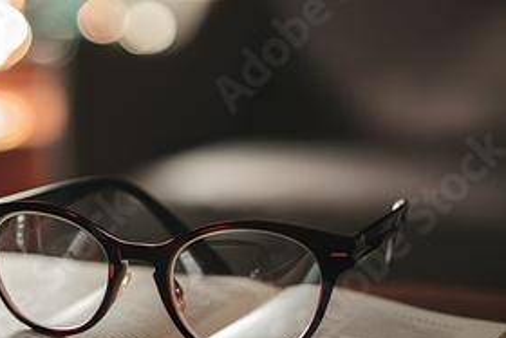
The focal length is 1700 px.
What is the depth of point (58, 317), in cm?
56.3
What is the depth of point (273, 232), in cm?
52.2
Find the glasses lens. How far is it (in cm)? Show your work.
Location: (246, 291)
Opposite edges: (172, 282), (320, 297)
Size in pixels = √((320 - 172)² + (297 - 282)²) = 149 px
Real size ≈ 4.8 cm
Depth = focal length × real size / size in pixels = 1700 × 4.8 / 149 = 54.8 cm
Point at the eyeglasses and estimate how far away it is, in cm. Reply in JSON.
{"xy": [185, 264], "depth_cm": 57.1}
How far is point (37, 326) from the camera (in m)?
0.55
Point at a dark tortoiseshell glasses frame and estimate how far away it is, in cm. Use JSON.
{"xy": [167, 250], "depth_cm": 53.7}
